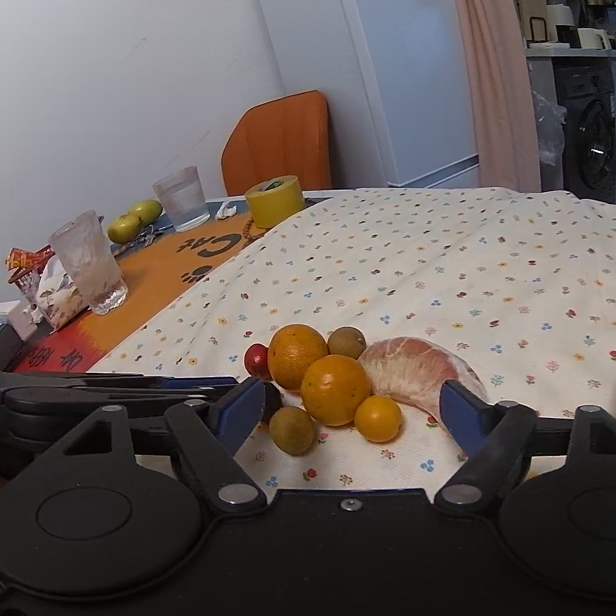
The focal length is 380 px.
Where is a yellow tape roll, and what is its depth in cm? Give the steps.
Location: (274, 201)
Edge pixels: (250, 211), (302, 191)
Apparent size = sqrt((302 - 250)^2 + (211 - 191)^2) = 56 px
Actual size ≈ 7.9 cm
Depth = focal length * actual size / apparent size = 380 * 7.9 / 56 = 53.6 cm
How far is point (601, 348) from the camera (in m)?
0.202
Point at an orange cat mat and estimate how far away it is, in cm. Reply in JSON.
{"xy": [198, 258], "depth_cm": 49.5}
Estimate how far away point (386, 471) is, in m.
0.179
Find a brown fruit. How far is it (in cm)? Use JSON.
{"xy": [292, 430], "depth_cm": 19.5}
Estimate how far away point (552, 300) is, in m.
0.245
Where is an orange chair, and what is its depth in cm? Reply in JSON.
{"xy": [279, 140], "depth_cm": 110.2}
